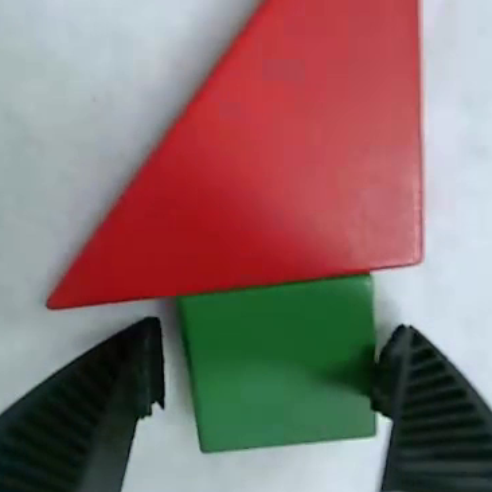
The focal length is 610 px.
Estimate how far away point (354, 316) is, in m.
0.110
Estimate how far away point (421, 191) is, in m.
0.103
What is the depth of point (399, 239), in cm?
10.5
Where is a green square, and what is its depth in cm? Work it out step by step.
Position in the image: (278, 354)
Opposite edges: (192, 376), (373, 354)
Size in the image = sqrt((373 - 192)**2 + (376 - 354)**2) = 182 px
Physical size ~ 3.4 cm
Depth = focal length * physical size / size in the image = 610 * 3.4 / 182 = 11.4 cm
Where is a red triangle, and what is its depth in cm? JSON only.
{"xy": [285, 178], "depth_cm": 10.2}
